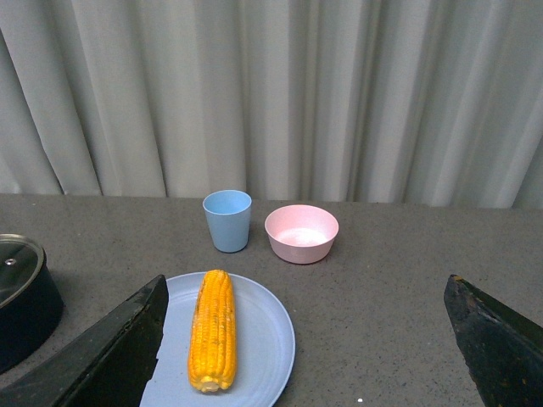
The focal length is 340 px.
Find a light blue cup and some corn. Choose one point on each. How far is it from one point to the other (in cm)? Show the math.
Light blue cup: at (225, 231), depth ~ 53.2 cm
Corn: at (212, 364), depth ~ 33.2 cm
Difference in the image plane ~ 11.9 cm
Depth difference = 53.2 - 33.2 = 20.0 cm
Total distance = sqrt(difference in the image plane**2 + depth difference**2) = sqrt(11.9**2 + 20.0**2) = 23.3 cm
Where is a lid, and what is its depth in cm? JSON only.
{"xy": [21, 254], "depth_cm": 44.0}
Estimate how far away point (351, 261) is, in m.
0.539
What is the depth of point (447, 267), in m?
0.527
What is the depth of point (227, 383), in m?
0.337
